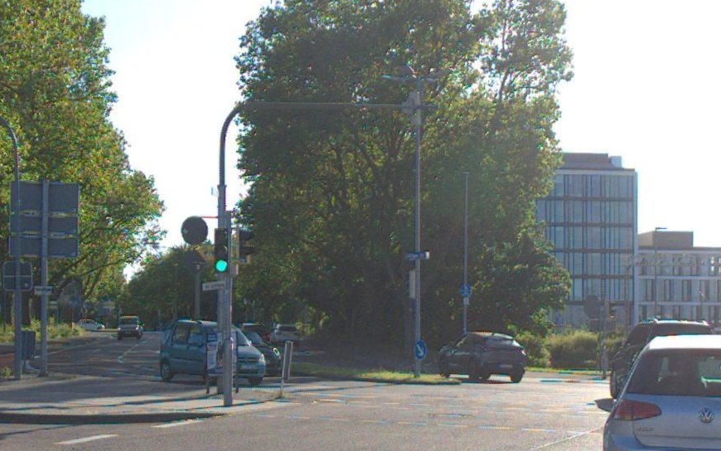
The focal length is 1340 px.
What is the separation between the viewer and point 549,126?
69766 millimetres

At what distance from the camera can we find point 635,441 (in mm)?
10415

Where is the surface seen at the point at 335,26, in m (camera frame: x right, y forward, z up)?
(-1.21, 64.66, 9.08)

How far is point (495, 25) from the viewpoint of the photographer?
68153mm

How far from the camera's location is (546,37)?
221 feet

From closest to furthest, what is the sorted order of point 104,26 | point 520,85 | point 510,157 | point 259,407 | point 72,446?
1. point 72,446
2. point 259,407
3. point 520,85
4. point 510,157
5. point 104,26

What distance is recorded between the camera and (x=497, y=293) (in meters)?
69.3

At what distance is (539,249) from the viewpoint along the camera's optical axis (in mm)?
70806

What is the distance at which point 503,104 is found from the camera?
66.2 m

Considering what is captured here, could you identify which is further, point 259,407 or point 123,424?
point 259,407

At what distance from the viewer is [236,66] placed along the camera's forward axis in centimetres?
6457

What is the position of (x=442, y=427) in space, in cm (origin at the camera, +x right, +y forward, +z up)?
(121, 1959, -283)

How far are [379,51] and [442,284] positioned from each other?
14712mm

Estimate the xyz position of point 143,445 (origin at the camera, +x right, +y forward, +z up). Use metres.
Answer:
(-2.68, 16.37, -2.59)

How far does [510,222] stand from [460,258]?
319 cm

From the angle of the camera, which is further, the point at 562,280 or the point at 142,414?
the point at 562,280

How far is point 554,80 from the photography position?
6679cm

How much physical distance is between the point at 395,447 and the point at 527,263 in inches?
2162

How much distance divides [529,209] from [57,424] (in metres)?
49.4

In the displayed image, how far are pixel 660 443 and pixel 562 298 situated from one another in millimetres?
59825

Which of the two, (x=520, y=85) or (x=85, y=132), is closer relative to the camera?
(x=520, y=85)

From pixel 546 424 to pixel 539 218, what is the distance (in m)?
50.0

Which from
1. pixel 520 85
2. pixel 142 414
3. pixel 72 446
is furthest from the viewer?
pixel 520 85
